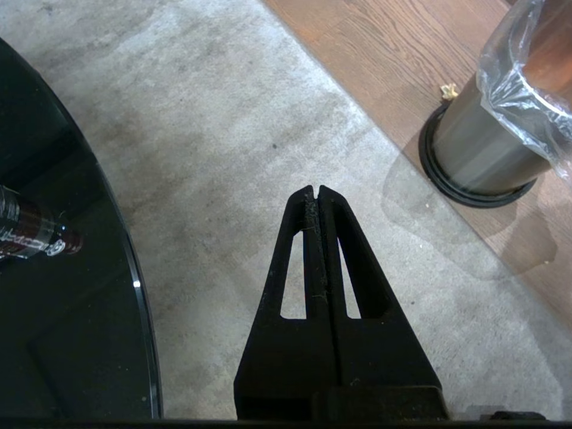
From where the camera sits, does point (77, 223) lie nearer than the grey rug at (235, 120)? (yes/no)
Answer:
yes
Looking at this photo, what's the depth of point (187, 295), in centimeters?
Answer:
approx. 72.0 centimeters
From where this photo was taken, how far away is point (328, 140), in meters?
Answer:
approx. 0.800 meters
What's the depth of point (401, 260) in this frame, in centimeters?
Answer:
approx. 73.1 centimeters
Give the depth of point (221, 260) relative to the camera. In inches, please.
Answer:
approx. 29.0 inches
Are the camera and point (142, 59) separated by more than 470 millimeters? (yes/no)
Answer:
yes
